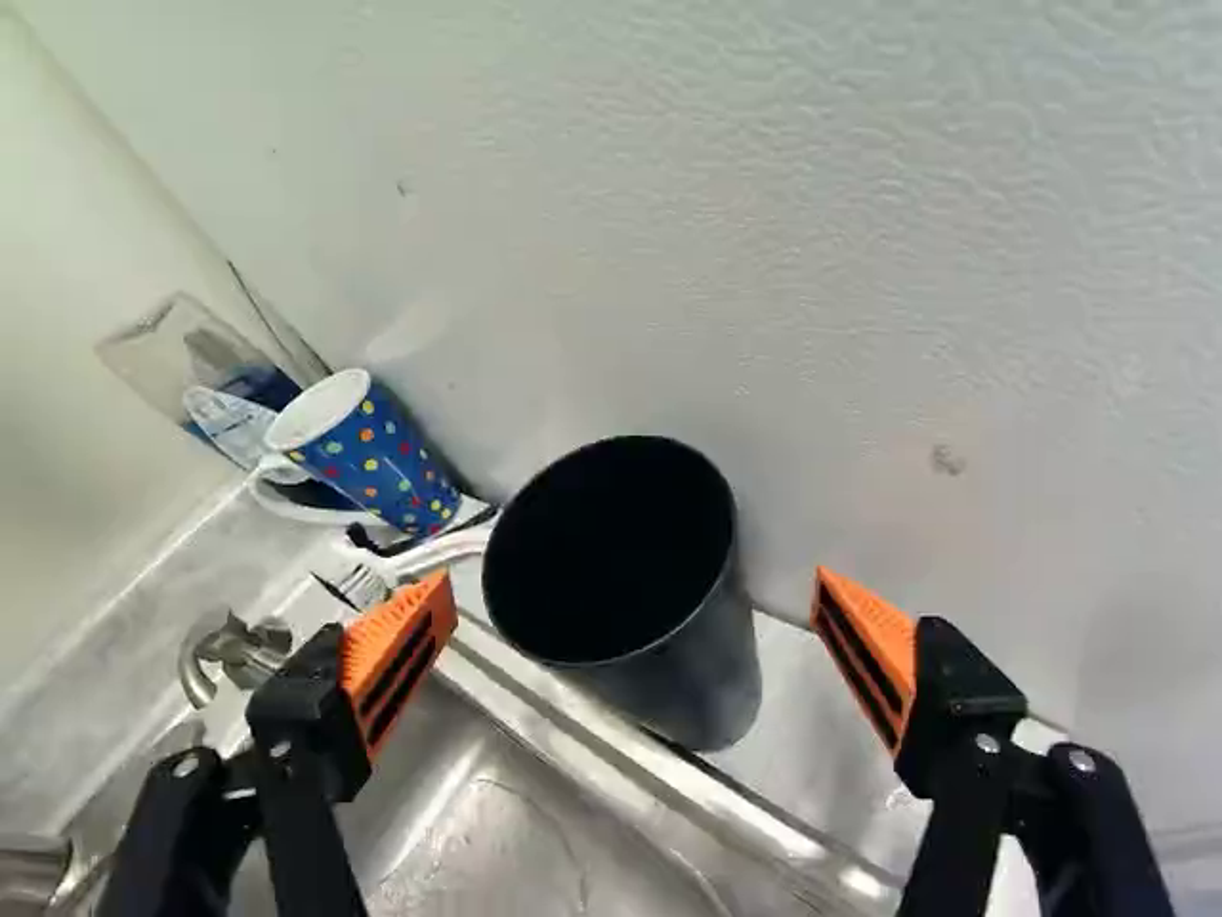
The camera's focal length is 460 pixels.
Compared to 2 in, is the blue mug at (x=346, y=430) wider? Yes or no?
Yes
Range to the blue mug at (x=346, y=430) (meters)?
Approximately 0.331 m.
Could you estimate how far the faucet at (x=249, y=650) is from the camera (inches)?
It's about 14.6 in away.
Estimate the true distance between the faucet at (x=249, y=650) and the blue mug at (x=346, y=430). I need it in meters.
Somewhere around 0.211 m.
